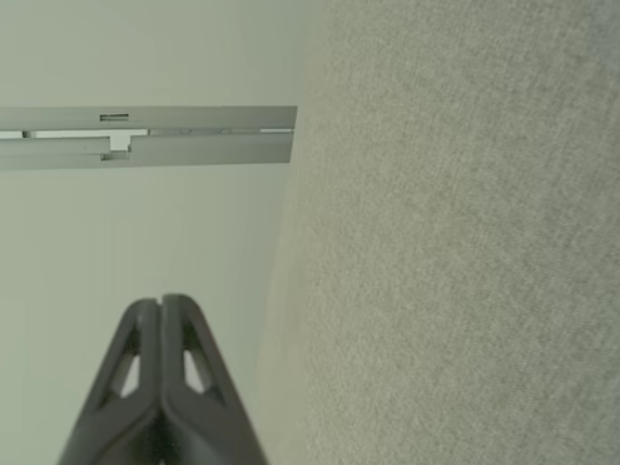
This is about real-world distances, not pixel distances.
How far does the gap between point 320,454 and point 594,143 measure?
0.25m

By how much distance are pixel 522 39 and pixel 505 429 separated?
0.400 ft

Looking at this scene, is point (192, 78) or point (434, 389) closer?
point (434, 389)

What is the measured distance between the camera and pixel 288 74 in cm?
75.2

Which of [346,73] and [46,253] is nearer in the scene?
[346,73]

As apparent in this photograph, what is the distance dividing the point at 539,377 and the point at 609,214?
5.4cm

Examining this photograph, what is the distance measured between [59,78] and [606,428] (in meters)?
0.63

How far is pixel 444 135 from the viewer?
0.25 m

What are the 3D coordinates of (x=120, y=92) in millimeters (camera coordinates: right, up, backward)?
(-212, 161, -688)

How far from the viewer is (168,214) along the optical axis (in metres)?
0.77

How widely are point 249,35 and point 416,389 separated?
1.763 ft

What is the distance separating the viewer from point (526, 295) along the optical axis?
8.29 inches

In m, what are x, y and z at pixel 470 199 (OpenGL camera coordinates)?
(0.053, 0.010, -0.236)

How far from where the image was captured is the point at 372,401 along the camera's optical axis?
0.994 ft

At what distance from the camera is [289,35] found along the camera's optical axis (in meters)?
0.73

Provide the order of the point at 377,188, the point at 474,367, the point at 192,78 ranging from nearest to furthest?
the point at 474,367 < the point at 377,188 < the point at 192,78

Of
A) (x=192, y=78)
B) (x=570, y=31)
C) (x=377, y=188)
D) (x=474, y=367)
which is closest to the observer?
(x=570, y=31)

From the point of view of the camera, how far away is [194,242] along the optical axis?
799 millimetres

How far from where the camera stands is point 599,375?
18.6 centimetres

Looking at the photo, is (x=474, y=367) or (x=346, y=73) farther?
(x=346, y=73)

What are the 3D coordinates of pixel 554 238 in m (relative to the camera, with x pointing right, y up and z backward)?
(0.067, -0.002, -0.200)

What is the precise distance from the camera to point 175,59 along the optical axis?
2.281ft

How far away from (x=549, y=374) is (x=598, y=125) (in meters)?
0.07
